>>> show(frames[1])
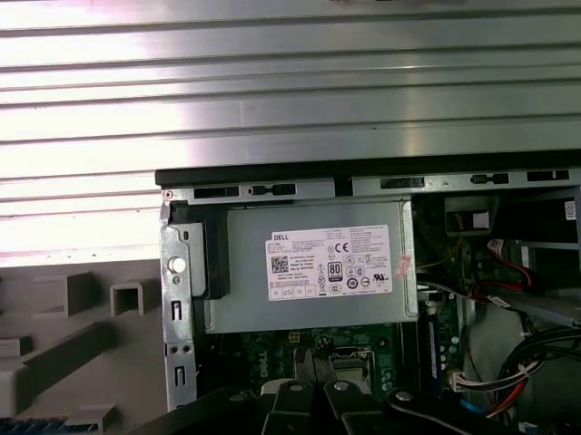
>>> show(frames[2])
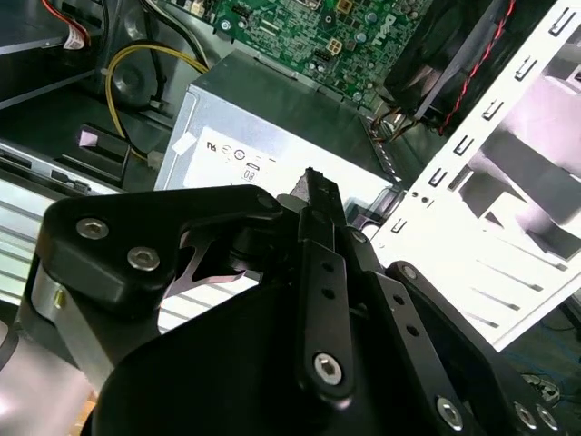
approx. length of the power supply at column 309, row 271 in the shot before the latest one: 11 cm
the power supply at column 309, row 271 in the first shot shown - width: 8 cm
